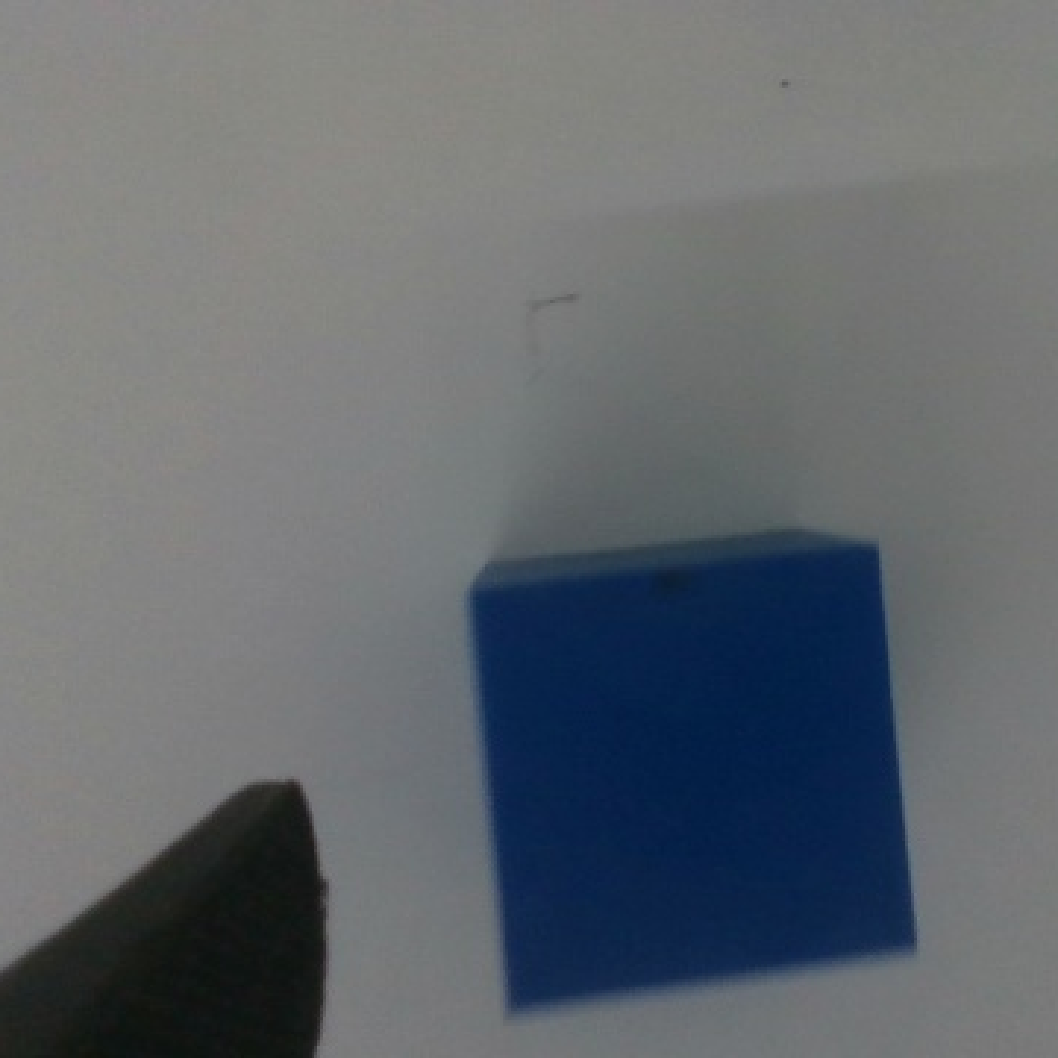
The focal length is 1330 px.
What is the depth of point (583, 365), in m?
0.213
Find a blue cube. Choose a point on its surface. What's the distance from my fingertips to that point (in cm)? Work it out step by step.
Where the fingertips would meet: pixel (734, 876), depth ≈ 11.9 cm
Blue cube: pixel (680, 659), depth ≈ 16.7 cm
Forward = object depth − fingertip depth = 16.7 − 11.9 = 4.8 cm
Right of the fingertips ≈ -0.5 cm
Down from the fingertips ≈ -1.5 cm
Total distance = √(forward² + right² + down²) = √(4.8² + (-0.5)² + (-1.5)²) = 5.1 cm
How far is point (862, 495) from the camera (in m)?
0.219
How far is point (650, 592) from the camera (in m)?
0.167
